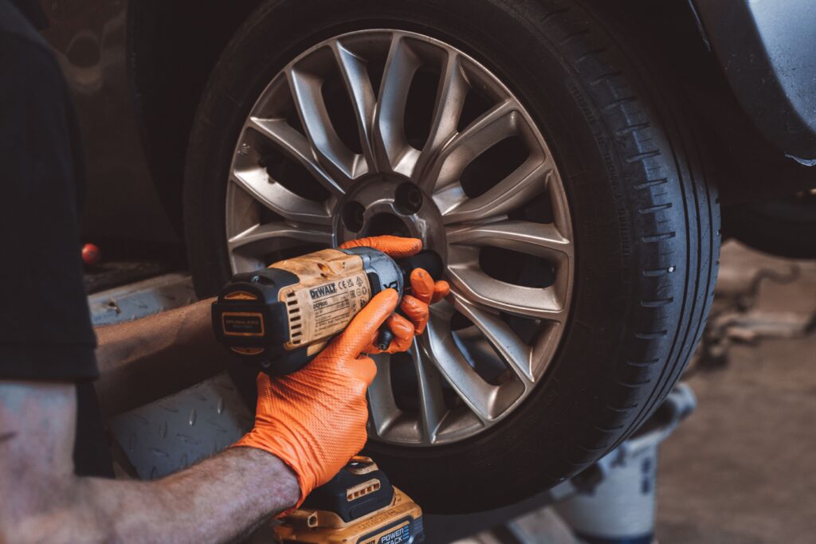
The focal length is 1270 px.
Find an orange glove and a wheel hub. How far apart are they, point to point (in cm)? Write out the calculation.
Orange glove: pixel (321, 401), depth ≈ 119.8 cm
Wheel hub: pixel (425, 189), depth ≈ 128.2 cm
Offset in the image plane ≈ 22.7 cm
Depth offset = 128.2 - 119.8 = 8.4 cm
Straight-line distance = sqrt(offset in the image plane^2 + depth offset^2) = sqrt(22.7^2 + 8.4^2) = 24.2 cm
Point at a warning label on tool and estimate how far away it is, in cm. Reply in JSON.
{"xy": [328, 307], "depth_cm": 117.8}
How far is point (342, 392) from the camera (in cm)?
120.2
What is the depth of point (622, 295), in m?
1.179
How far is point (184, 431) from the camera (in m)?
1.451
